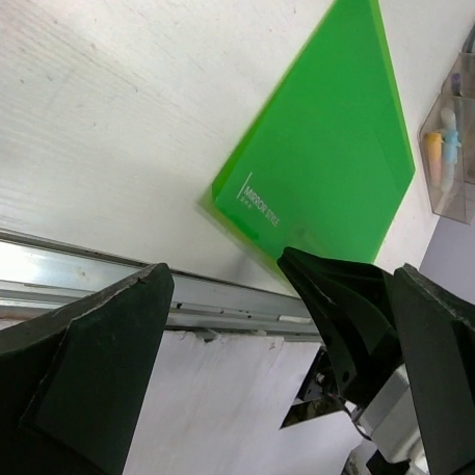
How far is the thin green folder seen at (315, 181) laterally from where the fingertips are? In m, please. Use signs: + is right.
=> 0.023
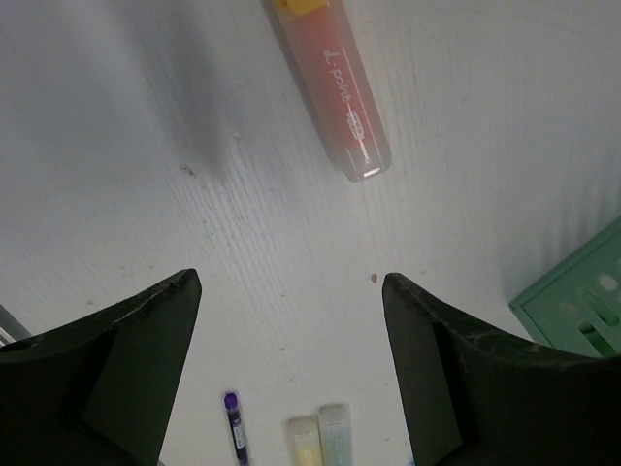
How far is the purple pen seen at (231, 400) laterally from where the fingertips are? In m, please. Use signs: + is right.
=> -0.046
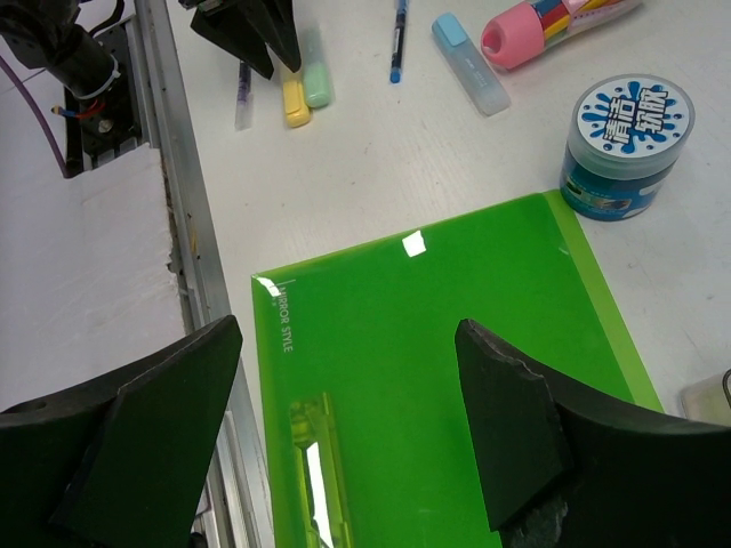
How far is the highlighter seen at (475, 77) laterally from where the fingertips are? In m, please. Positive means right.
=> 0.096
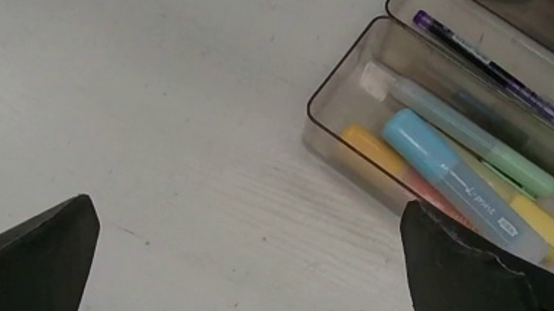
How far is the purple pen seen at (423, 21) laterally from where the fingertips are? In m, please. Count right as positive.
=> 0.108
